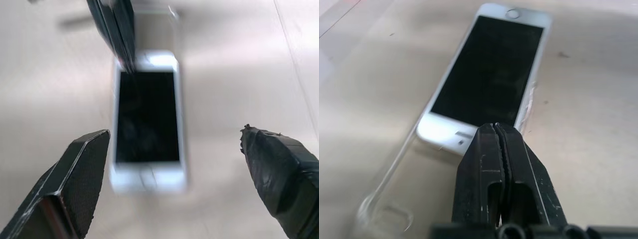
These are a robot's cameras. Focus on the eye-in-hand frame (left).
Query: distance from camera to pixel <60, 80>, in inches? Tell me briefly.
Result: Pixel <60, 80> is at a depth of 6.7 in.
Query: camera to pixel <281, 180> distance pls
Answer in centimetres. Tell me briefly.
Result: Seen from the camera, pixel <281, 180> lies at a depth of 7.0 cm.
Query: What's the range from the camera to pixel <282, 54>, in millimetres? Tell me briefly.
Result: From where the picture was taken, pixel <282, 54> is about 191 mm away.
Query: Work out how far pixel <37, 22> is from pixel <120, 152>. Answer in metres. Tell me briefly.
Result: The actual distance between pixel <37, 22> and pixel <120, 152> is close to 0.142 m.
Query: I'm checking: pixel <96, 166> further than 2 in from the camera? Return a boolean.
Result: true
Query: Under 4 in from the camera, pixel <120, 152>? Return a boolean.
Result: false
